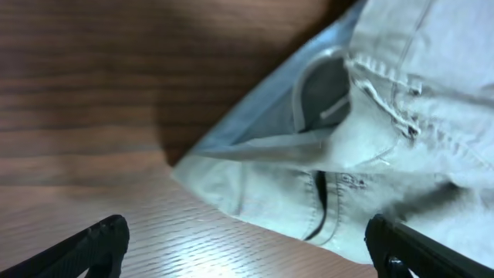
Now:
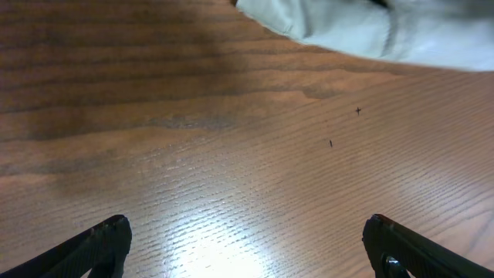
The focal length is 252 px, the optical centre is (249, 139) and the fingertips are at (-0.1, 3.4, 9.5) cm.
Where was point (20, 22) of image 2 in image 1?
[85, 51]
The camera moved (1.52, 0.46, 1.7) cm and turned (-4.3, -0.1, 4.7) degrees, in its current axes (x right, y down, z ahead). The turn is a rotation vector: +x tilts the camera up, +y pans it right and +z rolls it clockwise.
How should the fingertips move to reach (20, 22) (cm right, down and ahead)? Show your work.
Match in image 1: (85, 51)
Lens distortion: small
With the camera's turn undone = (85, 51) rotated by (4.3, 0.1, -4.7) degrees = (73, 44)
Shift in x = 73 - 20 = 53 px
Pixels from centre = 73 - 249 = -176 px
Depth = (focal length · move right - pixels from centre · move ahead) / shift = (252 · 1.52 - (-176) · 1.7) / 53 = (383.04 - (-299.2)) / 53 = 682.24 / 53 = 12.9 cm
Right of the camera ≈ -11.9 cm
Down from the camera ≈ -6.0 cm
Offset = (right, down, depth) - fingertips = (-11.9, -6.0, 12.9) - (-0.1, 3.4, 9.5) = (-11.8, -9.4, 3.4) cm
Between the fingers? no
